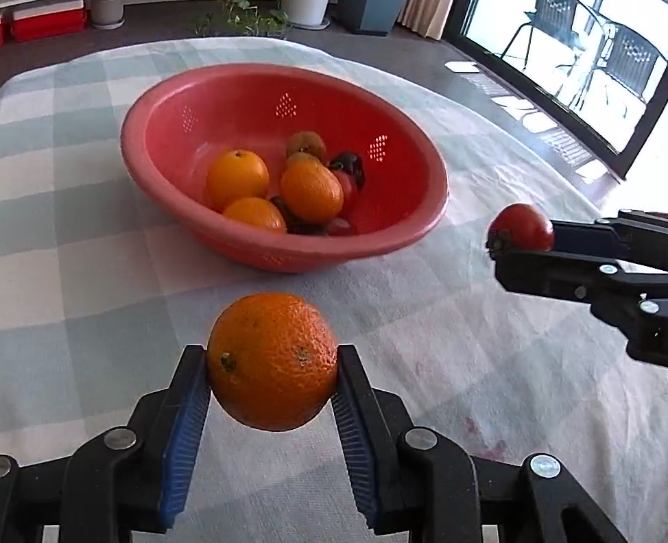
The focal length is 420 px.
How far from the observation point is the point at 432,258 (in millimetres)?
274

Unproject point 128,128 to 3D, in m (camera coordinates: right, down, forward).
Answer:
(-0.106, -0.075, 0.194)

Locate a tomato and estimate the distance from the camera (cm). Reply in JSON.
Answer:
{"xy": [524, 225], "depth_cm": 16.2}

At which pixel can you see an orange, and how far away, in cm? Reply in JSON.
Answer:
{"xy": [272, 360], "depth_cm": 9.8}

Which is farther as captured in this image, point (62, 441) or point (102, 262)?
point (102, 262)

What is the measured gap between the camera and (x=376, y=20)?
2021 mm

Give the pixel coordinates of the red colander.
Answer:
(173, 182)

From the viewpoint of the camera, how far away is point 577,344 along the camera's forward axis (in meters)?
0.26

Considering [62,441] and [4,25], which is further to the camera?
[4,25]

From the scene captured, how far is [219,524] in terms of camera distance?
5.59 inches

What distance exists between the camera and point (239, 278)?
8.79 inches

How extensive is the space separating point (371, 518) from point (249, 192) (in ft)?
0.63

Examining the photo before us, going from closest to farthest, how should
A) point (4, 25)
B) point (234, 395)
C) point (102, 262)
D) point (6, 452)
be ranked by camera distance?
point (234, 395)
point (6, 452)
point (102, 262)
point (4, 25)

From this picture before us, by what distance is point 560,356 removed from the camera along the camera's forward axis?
0.814ft

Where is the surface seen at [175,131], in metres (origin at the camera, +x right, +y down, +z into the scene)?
(-0.100, -0.090, 0.248)

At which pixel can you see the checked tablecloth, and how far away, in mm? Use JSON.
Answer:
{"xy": [8, 237], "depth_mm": 192}

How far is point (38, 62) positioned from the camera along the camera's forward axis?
1199 mm

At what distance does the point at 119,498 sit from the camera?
61 mm

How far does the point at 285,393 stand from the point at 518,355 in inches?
7.51

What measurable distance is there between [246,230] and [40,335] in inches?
4.50

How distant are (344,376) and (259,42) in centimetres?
47.5
